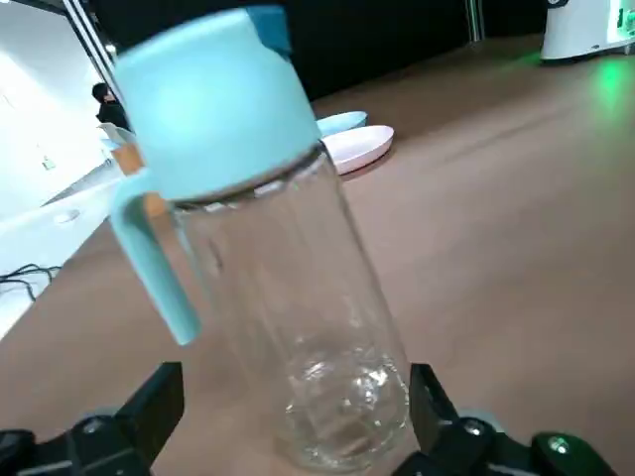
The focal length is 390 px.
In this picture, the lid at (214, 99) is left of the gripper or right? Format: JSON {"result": "left"}
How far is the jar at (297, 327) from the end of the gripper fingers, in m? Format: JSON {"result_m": 0.018}
